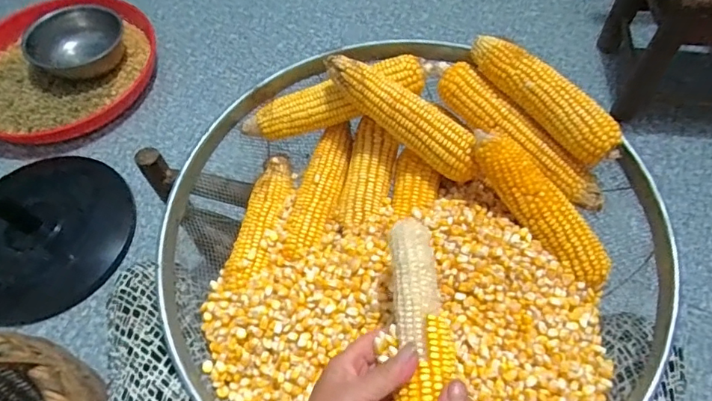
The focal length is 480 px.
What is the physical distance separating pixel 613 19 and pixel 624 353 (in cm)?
88.6

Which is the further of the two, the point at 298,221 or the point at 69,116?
the point at 69,116

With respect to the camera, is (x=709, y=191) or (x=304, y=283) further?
(x=709, y=191)

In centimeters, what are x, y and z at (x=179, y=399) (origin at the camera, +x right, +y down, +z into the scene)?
(-15.6, 17.6, 42.5)

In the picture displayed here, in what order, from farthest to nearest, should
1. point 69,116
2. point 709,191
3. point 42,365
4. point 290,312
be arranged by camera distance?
point 69,116
point 709,191
point 42,365
point 290,312

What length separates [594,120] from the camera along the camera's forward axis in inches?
19.43

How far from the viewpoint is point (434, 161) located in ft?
1.772

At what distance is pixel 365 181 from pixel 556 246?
0.219m

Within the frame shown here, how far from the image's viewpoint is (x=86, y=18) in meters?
1.133

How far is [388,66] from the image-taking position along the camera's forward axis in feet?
1.882

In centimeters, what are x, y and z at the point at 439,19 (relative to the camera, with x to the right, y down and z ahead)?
(21.1, -45.9, 121.4)

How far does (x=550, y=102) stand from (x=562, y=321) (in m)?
0.226

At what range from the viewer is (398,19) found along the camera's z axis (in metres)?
1.227

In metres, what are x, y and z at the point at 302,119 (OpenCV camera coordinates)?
(-0.064, -0.098, 0.578)

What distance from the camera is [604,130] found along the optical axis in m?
0.488

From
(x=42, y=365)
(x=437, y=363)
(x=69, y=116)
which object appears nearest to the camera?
(x=437, y=363)

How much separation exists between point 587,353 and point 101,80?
1.129 m

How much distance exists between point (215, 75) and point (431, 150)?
0.794m

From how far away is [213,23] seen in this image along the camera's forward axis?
1.240m

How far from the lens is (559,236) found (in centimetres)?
48.9

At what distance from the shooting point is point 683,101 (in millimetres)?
1024

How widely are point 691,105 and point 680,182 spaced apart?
0.192 m

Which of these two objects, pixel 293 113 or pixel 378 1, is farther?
pixel 378 1
